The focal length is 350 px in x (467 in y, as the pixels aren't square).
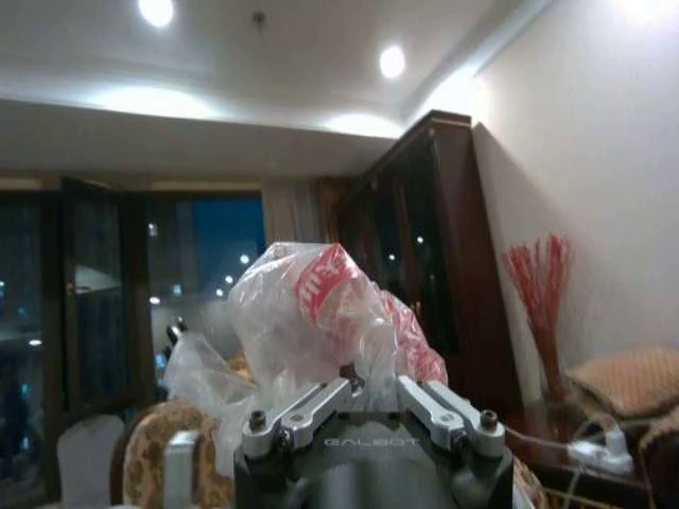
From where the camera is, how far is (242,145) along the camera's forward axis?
2795 mm

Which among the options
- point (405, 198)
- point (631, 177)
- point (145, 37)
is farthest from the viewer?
point (405, 198)

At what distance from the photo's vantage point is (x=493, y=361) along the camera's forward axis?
7.446ft

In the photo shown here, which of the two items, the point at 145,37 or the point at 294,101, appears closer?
the point at 145,37

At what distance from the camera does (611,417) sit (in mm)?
1394

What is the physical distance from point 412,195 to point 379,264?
24.32 inches

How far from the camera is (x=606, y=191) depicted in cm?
185.6

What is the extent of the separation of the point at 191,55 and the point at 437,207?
178.7 centimetres

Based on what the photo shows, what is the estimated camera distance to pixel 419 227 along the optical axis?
2570 mm

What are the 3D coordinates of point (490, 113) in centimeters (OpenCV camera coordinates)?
(106.6, -78.8, 246.0)

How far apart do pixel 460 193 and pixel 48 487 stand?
10.920ft

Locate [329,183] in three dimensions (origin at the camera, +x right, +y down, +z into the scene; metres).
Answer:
(-0.144, -0.628, 3.786)

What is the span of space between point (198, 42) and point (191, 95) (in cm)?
32.6

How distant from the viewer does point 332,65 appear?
8.371 ft

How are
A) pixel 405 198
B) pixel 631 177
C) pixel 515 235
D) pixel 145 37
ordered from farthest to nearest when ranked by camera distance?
pixel 405 198 → pixel 515 235 → pixel 145 37 → pixel 631 177

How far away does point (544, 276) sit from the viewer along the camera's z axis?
2054mm

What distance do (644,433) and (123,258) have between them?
350.0cm

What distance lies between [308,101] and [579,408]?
2.369m

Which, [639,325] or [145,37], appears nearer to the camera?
[639,325]

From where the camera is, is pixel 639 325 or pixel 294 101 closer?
pixel 639 325

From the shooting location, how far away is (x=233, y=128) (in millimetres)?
2571

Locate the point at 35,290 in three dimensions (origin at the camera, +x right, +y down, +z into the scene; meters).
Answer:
(-2.374, 0.175, 2.632)

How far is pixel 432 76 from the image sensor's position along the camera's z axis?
9.349 feet
